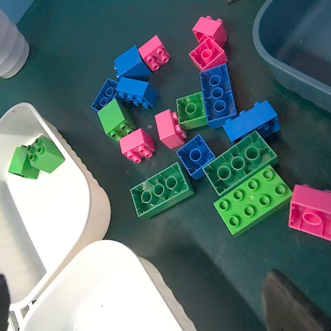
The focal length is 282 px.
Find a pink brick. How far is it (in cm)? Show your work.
Position in the image: (314, 212)
Endpoints: (308, 234), (319, 190)
Size in the image = sqrt((319 - 308)^2 + (234 - 190)^2) = 45 px
Real size ≈ 3.8 cm
Distance from the camera = focal length * real size / size in the image = 282 * 3.8 / 45 = 23.8 cm
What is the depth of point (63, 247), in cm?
36.5
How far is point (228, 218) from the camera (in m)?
0.26
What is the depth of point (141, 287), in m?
0.28
